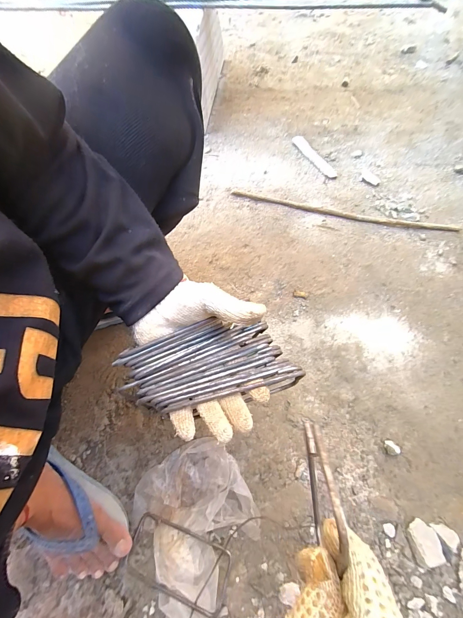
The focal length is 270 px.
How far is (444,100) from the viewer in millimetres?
736

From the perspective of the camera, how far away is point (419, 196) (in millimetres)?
640

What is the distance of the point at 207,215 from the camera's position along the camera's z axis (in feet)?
2.052

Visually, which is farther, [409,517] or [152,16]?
[409,517]

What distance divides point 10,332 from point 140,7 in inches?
12.21

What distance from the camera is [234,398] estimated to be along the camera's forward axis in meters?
0.265

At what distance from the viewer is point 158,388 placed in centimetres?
26.7

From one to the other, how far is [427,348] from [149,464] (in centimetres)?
55.1

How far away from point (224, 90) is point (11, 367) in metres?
0.885

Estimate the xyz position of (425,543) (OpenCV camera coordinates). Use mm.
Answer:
(291, 352, 424)

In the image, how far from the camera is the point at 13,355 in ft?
0.499

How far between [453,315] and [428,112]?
0.547 m

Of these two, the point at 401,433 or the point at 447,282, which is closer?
the point at 401,433

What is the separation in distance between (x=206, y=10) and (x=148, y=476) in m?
0.881

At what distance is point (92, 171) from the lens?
9.48 inches

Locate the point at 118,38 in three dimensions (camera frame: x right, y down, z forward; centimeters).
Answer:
(-10.5, -25.1, 24.8)

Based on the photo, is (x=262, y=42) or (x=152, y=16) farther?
(x=262, y=42)

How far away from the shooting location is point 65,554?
1.227 feet

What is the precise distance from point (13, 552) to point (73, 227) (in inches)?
18.95

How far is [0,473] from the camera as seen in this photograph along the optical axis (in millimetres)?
147

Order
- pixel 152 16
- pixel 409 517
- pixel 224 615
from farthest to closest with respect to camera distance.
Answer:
pixel 409 517, pixel 224 615, pixel 152 16

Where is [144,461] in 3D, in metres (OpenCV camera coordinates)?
(-0.145, 0.255, 0.458)

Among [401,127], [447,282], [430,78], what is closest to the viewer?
[447,282]
